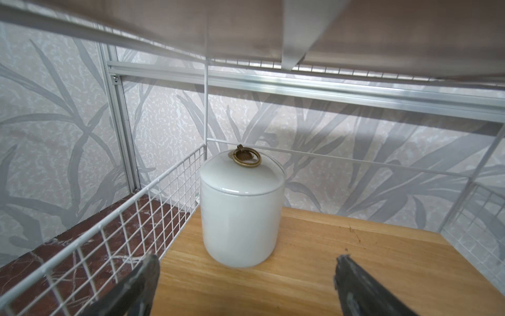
The axial distance from the jaws to the off-white canister at pixel (x=242, y=180) is 4.9 cm.
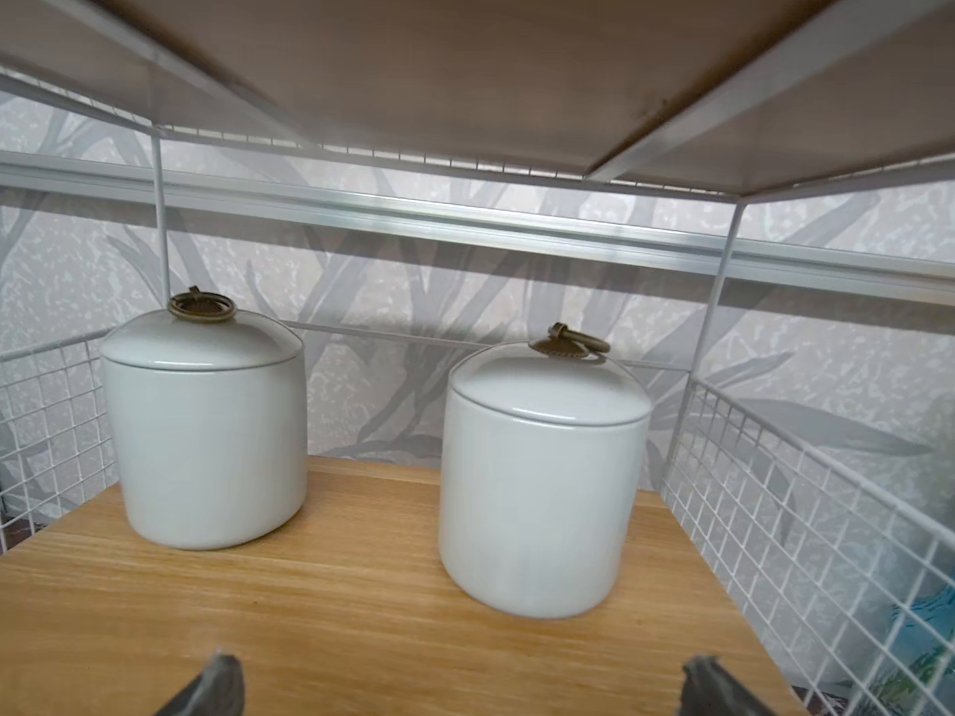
The axial distance from the jaws to the off-white ceramic canister at pixel (x=203, y=368) is 9.2 cm.
